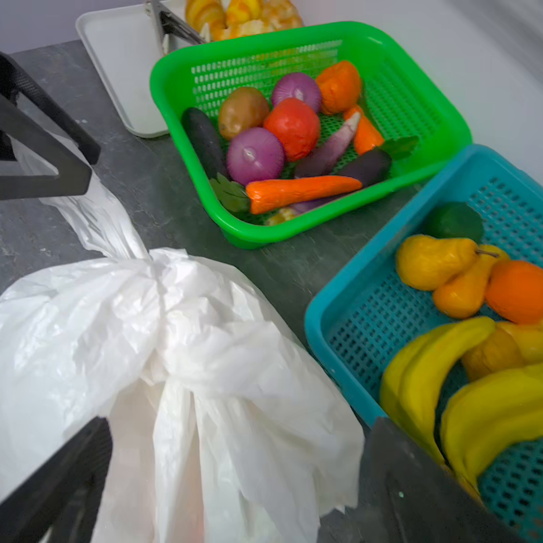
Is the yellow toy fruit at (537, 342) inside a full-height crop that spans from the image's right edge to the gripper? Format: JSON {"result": "yes"}
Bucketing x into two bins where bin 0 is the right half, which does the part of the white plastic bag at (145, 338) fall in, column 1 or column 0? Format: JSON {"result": "column 1"}
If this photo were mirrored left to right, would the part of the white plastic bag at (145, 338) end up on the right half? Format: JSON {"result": "yes"}
